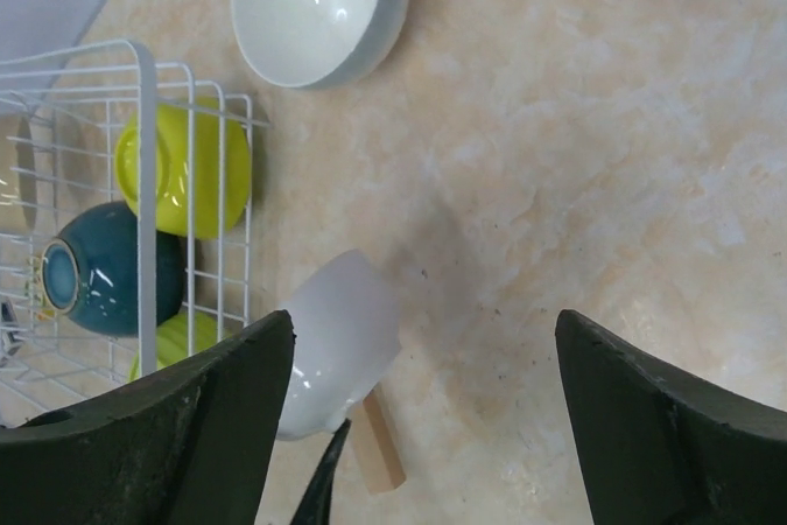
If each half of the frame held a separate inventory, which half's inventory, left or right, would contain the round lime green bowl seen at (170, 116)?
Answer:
left
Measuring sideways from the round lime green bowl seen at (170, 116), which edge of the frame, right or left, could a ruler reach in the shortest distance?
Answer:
left
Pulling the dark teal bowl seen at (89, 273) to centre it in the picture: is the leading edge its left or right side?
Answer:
right
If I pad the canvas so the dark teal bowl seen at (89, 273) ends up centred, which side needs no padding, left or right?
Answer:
right
